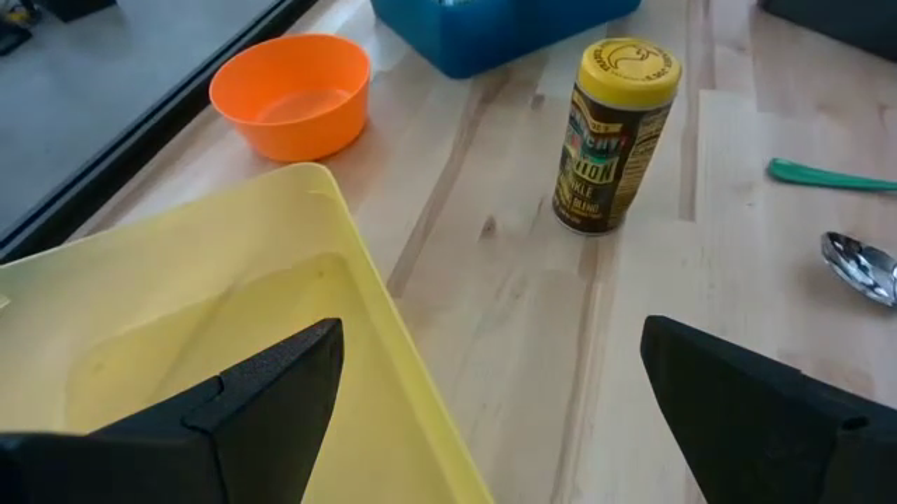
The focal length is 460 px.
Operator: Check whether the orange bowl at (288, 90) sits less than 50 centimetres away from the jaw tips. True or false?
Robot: True.
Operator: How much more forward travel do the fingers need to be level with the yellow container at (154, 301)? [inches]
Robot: Something like 5.5 inches.
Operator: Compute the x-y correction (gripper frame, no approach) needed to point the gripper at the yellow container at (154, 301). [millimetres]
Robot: To line the gripper up with the yellow container at (154, 301) in its own frame, it should move 184 millimetres to the left and 59 millimetres down.
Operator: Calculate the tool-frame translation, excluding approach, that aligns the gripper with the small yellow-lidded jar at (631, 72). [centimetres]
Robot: It's 7.4 centimetres to the right and 6.4 centimetres up.
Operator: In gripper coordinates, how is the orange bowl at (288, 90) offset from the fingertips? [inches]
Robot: In the end effector's own frame, reaching the orange bowl at (288, 90) takes a move of 6.0 inches to the left, 2.2 inches up and 12.4 inches forward.
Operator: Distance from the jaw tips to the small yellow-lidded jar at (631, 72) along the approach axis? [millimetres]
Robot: Something like 134 millimetres.
